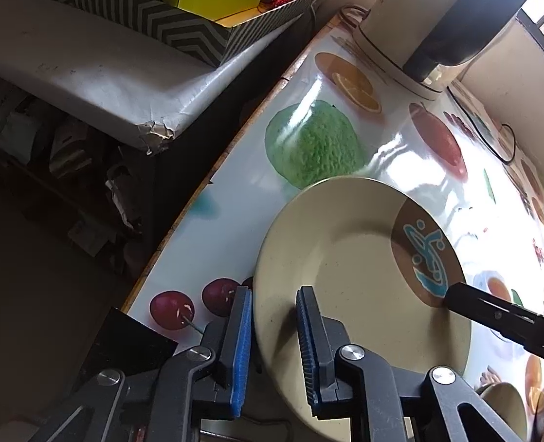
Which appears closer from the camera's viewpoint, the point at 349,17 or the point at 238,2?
the point at 238,2

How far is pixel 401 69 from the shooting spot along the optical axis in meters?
0.29

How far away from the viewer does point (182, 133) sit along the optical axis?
181 mm

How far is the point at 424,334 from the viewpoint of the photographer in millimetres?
151

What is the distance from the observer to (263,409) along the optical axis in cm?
11.4

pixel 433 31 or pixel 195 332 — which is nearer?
pixel 195 332

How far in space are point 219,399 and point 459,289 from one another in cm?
15.4

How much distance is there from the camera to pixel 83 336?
57.7 centimetres

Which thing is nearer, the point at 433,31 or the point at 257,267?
the point at 257,267

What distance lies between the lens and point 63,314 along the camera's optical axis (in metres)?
0.57

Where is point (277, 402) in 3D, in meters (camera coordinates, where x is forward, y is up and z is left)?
(0.118, -0.082, -0.003)

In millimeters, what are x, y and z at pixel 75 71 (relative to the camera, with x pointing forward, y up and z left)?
(153, 102, 134)

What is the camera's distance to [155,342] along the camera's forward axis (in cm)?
11.0

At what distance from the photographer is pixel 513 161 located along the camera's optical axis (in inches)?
15.92

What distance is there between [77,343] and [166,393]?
0.71m

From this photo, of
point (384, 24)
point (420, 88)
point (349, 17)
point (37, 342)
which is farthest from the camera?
point (37, 342)

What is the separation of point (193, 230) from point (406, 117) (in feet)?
0.79

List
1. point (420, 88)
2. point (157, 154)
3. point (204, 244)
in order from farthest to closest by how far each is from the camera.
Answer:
point (420, 88)
point (157, 154)
point (204, 244)

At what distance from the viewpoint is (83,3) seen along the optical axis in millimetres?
176

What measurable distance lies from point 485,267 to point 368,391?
0.761ft

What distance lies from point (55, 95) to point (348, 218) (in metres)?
0.20

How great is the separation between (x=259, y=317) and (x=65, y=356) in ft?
2.31

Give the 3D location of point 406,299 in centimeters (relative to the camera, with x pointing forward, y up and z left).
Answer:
(15.7, -4.5, -7.8)
